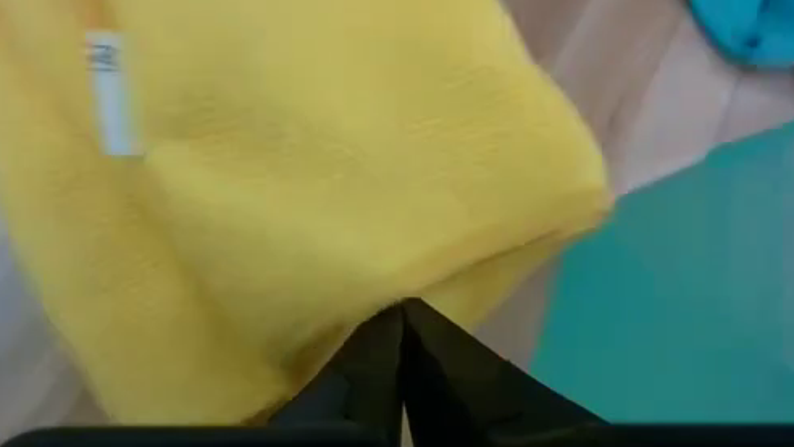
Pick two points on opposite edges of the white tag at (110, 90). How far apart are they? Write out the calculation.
True size ≈ 2.2 cm
Edges: (102, 33), (121, 156)
Size in pixels = √((121 - 102)² + (156 - 33)²) = 124 px
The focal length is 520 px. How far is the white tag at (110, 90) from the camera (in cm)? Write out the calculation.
Depth = focal length × true size / size in pixels = 520 × 2.2 / 124 = 9.2 cm
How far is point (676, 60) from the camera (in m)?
0.228
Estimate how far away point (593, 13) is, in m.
0.207
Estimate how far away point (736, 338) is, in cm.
21.2
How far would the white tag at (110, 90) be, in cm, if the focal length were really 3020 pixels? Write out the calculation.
Depth = focal length × true size / size in pixels = 3020 × 2.2 / 124 = 53.6 cm
